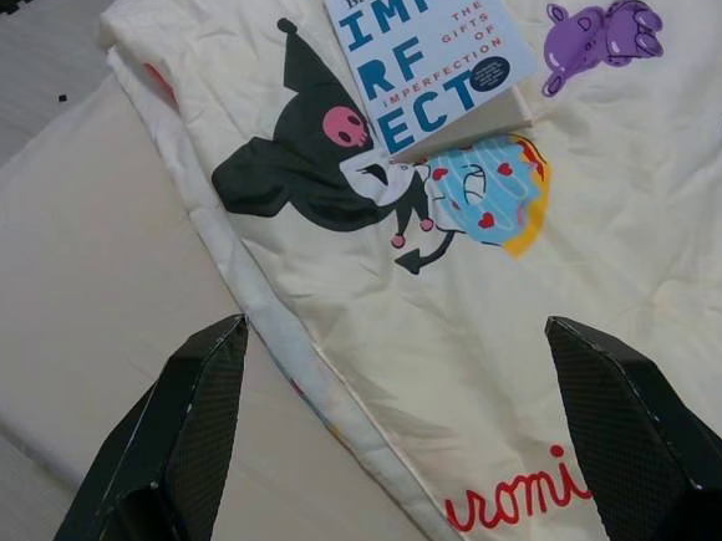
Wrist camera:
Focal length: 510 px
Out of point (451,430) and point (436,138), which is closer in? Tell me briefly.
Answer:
Point (451,430) is the nearer one.
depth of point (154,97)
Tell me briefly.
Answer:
457 millimeters, roughly.
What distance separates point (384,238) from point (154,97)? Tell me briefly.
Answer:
Around 259 millimeters, point to point.
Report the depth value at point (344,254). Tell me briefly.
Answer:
I'd say 363 millimeters.
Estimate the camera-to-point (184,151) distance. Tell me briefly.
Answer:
Maybe 427 millimeters.
